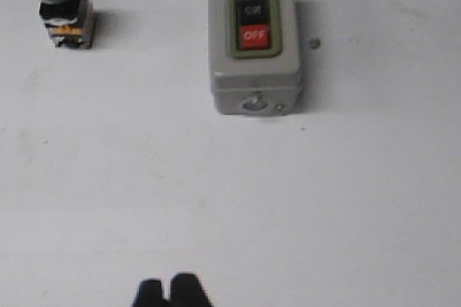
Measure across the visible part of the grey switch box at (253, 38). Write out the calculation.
Actual size ≈ 5.7 cm
Edges: (209, 41), (298, 35)
Apparent size = sqrt((298 - 209)^2 + (41 - 35)^2) = 89 px
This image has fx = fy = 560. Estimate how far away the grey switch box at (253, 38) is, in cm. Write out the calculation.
Depth = focal length * actual size / apparent size = 560 * 5.7 / 89 = 35.9 cm
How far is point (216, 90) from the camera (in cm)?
37.2
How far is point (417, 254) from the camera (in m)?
0.342
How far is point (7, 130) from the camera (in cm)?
41.5
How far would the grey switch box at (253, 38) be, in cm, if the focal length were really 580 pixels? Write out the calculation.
Depth = focal length * actual size / apparent size = 580 * 5.7 / 89 = 37.1 cm
